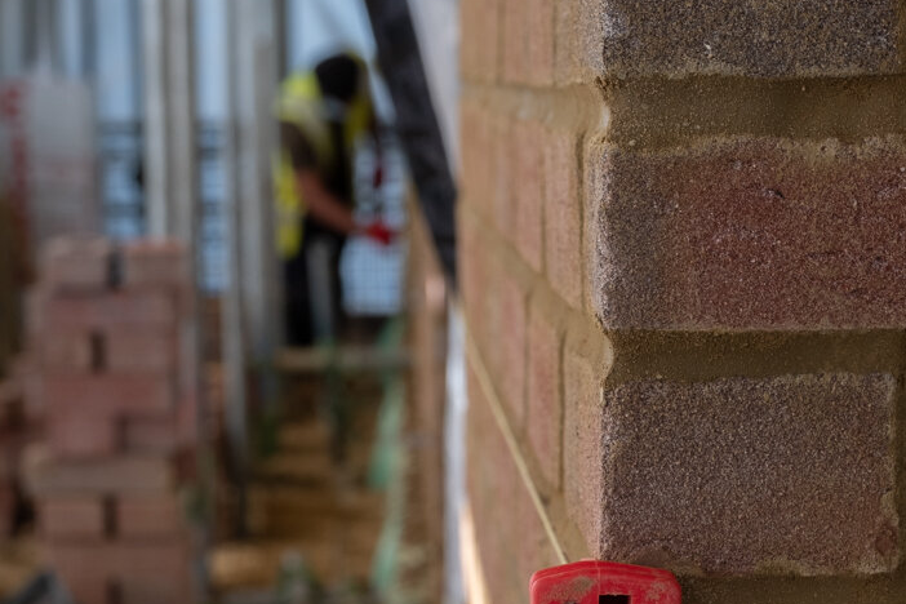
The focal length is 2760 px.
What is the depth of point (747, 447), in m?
0.935
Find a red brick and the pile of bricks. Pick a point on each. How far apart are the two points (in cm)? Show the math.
Red brick: at (751, 473), depth: about 93.7 cm
Pile of bricks: at (119, 448), depth: about 431.2 cm
Gap in the image plane: about 74.8 cm
Depth gap = 431.2 - 93.7 = 337.5 cm
Straight-line distance = sqrt(gap in the image plane^2 + depth gap^2) = sqrt(74.8^2 + 337.5^2) = 345.7 cm
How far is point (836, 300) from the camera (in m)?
0.929
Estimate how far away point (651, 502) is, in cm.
93.7
